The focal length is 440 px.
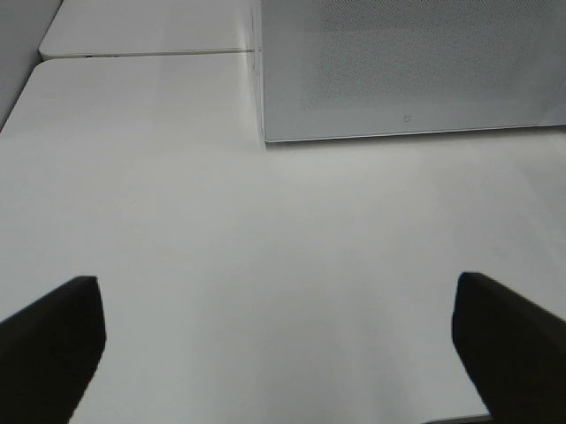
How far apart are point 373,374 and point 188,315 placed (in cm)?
16.0

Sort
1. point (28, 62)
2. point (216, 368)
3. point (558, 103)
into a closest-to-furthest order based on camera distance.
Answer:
point (216, 368)
point (558, 103)
point (28, 62)

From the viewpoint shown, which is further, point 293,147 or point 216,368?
point 293,147

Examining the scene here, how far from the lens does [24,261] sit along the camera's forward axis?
417 millimetres

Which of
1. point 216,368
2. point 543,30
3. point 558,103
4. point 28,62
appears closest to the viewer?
point 216,368

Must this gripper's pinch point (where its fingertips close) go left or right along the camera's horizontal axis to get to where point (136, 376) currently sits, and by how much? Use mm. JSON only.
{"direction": "left", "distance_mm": 113}

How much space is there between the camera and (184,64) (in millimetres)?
645

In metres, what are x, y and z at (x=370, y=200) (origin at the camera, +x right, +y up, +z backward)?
(0.094, -0.009, -0.459)

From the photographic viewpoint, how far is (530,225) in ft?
1.424

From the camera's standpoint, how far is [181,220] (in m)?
0.448

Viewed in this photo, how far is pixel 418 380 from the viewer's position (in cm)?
33.9

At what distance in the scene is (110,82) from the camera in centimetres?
61.6

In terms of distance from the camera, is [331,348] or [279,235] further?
[279,235]

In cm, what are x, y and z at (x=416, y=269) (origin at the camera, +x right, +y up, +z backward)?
(12.4, -7.1, -40.3)

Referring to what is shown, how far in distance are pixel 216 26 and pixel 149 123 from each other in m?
0.254

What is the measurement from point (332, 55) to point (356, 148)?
131 millimetres

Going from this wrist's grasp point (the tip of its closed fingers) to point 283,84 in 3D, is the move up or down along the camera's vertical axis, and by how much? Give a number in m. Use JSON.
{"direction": "up", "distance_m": 0.139}

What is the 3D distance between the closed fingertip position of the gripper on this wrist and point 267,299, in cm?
27.3

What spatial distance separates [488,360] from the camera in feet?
0.344

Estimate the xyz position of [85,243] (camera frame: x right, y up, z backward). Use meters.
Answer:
(-0.192, -0.050, -0.431)

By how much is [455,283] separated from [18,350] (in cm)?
37.5

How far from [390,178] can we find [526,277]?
0.524 ft

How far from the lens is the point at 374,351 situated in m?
0.355

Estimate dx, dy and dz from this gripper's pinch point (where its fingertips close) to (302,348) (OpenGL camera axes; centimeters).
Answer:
(1.8, -9.5, -23.6)

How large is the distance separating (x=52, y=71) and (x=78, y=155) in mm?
199

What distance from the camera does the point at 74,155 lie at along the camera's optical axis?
51.7 centimetres

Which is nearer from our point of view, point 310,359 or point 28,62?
point 310,359
